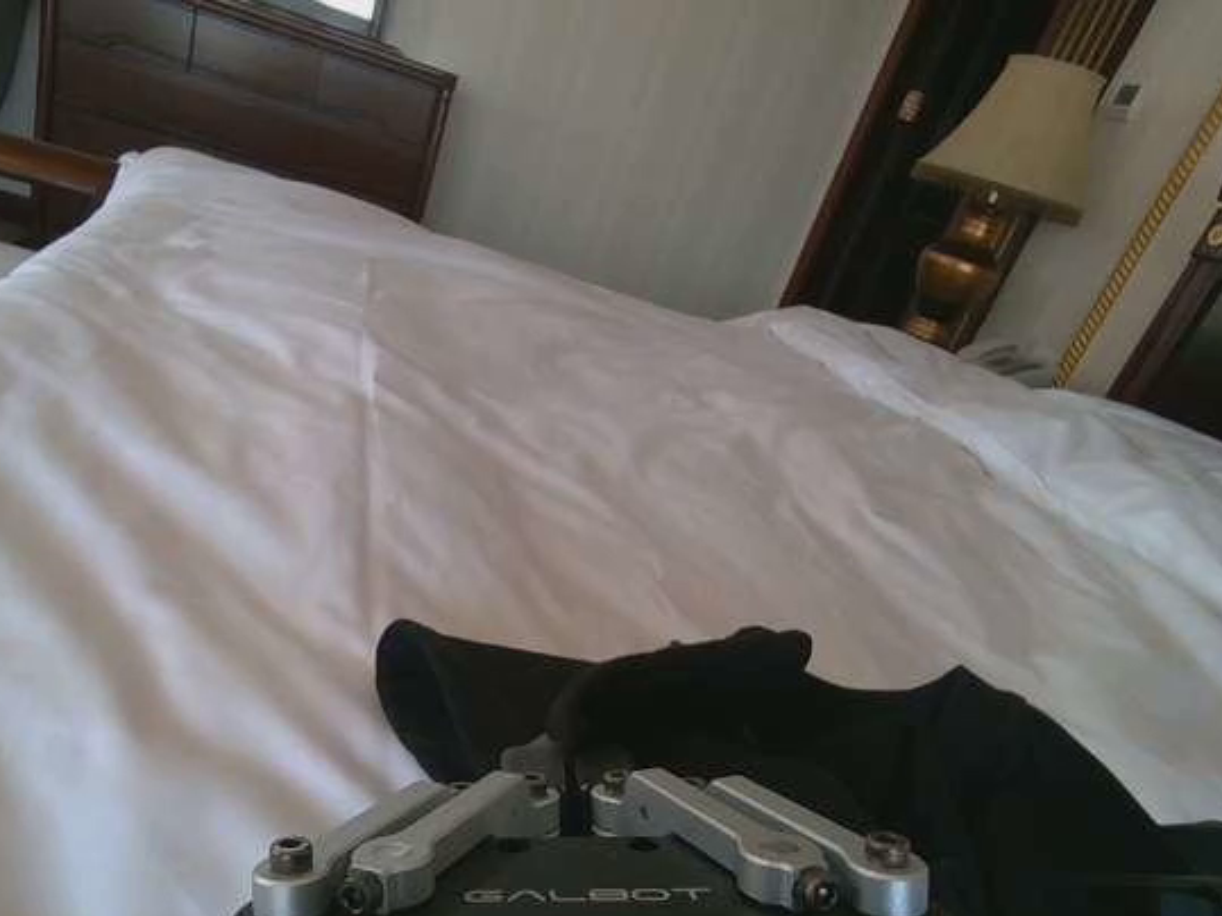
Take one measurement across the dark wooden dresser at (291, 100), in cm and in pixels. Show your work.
Physical size: about 113.0 cm
Edge pixels: (42, 50), (442, 131)
Apparent size = sqrt((442 - 42)^2 + (131 - 50)^2) = 408 px
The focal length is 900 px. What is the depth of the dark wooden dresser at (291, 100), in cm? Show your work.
Depth = focal length * physical size / apparent size = 900 * 113.0 / 408 = 249.3 cm
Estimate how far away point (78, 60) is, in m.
2.478
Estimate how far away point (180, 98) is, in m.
2.565
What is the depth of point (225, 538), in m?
0.421
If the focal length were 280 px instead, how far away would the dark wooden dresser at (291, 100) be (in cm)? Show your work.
Depth = focal length * physical size / apparent size = 280 * 113.0 / 408 = 77.5 cm
